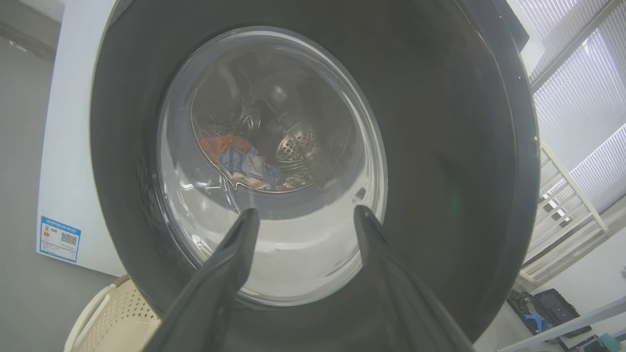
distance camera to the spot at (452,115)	15.0cm
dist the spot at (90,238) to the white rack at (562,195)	205.1cm
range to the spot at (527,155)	13.5cm
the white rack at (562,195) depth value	130.1cm
